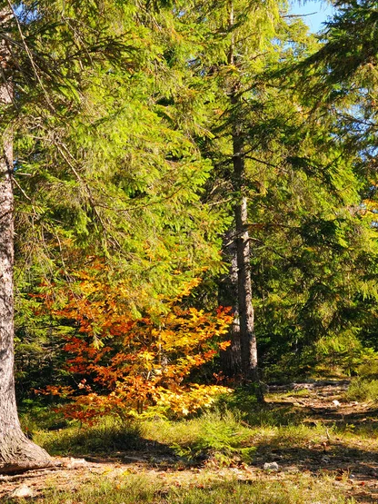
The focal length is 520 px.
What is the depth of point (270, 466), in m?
7.047
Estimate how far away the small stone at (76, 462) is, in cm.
722.3
